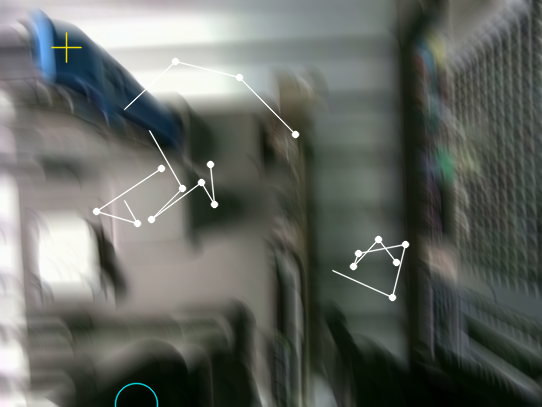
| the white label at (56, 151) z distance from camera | 187 millimeters |
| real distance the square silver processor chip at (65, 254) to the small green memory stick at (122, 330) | 66 millimeters |
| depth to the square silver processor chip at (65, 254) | 244 millimeters |
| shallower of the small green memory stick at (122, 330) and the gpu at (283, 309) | The gpu |
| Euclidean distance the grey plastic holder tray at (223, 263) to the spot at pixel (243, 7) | 188 millimeters |
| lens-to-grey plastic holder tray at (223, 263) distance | 259 millimeters |
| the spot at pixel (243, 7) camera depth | 265 millimeters |
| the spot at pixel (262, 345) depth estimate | 241 millimeters |
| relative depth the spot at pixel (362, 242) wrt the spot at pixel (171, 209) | 143 millimeters |
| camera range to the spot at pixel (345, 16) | 261 millimeters |
